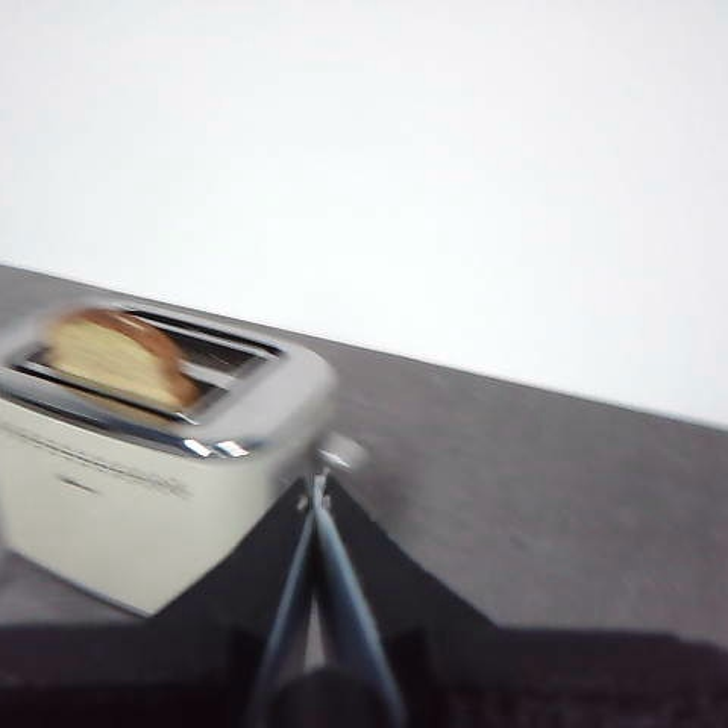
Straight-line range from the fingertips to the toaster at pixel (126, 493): 13 inches.
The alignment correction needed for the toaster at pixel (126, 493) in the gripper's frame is 5 inches left and 6 inches down.
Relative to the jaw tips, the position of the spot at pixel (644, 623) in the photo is lower.
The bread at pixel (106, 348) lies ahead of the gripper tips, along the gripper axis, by 12 inches.
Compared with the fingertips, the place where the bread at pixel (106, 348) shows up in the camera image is higher.
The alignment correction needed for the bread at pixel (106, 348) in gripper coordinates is 5 inches left and 3 inches down.
